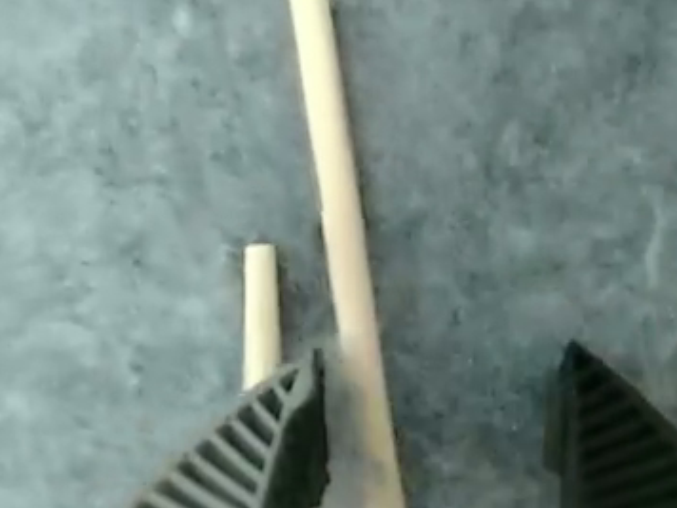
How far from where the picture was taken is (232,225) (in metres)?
0.151

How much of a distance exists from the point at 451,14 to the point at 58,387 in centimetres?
9.4

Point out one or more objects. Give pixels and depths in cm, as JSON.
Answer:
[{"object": "chopstick", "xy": [335, 196], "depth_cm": 14.4}]

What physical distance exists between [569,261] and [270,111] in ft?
0.185

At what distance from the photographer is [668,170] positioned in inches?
5.52

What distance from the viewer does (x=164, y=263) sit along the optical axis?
153mm

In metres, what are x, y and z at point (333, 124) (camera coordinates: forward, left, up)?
(0.144, 0.001, 0.021)

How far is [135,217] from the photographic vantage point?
153 mm

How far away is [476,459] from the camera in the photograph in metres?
0.150

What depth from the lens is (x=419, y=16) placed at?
143 millimetres

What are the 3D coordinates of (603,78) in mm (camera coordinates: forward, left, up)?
(140, -43, 29)

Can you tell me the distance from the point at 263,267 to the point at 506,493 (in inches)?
2.28

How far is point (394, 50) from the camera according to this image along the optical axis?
145 millimetres

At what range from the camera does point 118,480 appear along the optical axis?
15.8 cm
